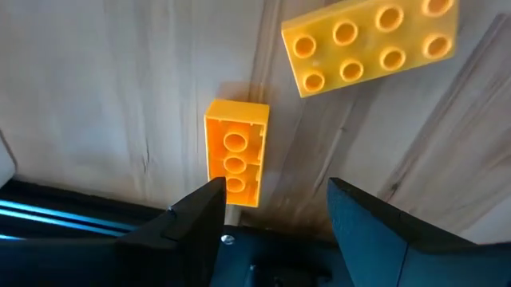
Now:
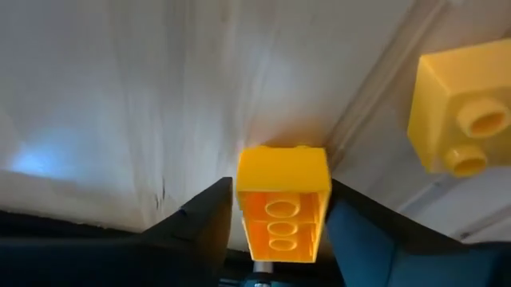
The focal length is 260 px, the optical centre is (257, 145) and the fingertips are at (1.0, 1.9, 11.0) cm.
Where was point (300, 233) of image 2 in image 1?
[247, 173]
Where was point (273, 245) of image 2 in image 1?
[228, 184]
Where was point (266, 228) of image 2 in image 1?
[223, 163]
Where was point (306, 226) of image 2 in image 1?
[252, 166]
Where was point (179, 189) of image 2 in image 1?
[159, 152]
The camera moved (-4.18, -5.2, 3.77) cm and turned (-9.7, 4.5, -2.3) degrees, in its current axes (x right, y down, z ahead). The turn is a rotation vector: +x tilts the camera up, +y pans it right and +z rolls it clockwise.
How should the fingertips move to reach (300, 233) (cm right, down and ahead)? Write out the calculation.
In image 1: (247, 173)
Lens distortion: small
Without the rotation = (247, 173) rotated by (9.7, -4.5, 2.3) degrees = (226, 128)
Parallax in y = 128 - 233 = -105 px
Pixels from centre = 128 - 145 = -17 px
Depth = (focal length * move down - pixels from centre * move ahead) / parallax = (260 * (-5.2) - (-17) * 3.77) / (-105) = (-1352 - (-64.09)) / (-105) = -1287.91 / (-105) = 12.3 cm
Right of the camera = (x - centre x) * depth / focal length = (300 - 257) * 12.3 / 260 = 2.0 cm
Down from the camera = (y - centre y) * depth / focal length = (233 - 145) * 12.3 / 260 = 4.2 cm
Offset = (right, down, depth) - fingertips = (2.0, 4.2, 12.3) - (1.0, 1.9, 11.0) = (1.0, 2.3, 1.3) cm
Between the fingers? no
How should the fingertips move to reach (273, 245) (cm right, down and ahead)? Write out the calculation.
In image 1: (228, 184)
Lens distortion: small
Without the rotation = (228, 184) rotated by (9.7, -4.5, 2.3) degrees = (207, 138)
Parallax in y = 138 - 245 = -107 px
Pixels from centre = 138 - 145 = -7 px
Depth = (focal length * move down - pixels from centre * move ahead) / parallax = (260 * (-5.2) - (-7) * 3.77) / (-107) = (-1352 - (-26.39)) / (-107) = -1325.61 / (-107) = 12.4 cm
Right of the camera = (x - centre x) * depth / focal length = (273 - 257) * 12.4 / 260 = 0.8 cm
Down from the camera = (y - centre y) * depth / focal length = (245 - 145) * 12.4 / 260 = 4.8 cm
Offset = (right, down, depth) - fingertips = (0.8, 4.8, 12.4) - (1.0, 1.9, 11.0) = (-0.2, 2.9, 1.4) cm
Between the fingers? no
